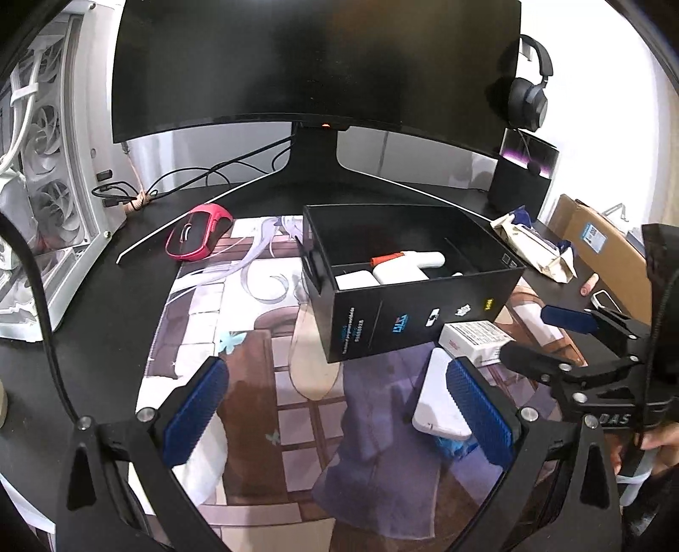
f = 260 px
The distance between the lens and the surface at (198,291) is 23 cm.
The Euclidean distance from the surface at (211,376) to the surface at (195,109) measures 32 cm.
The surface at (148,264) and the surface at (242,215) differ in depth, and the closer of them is the surface at (148,264).
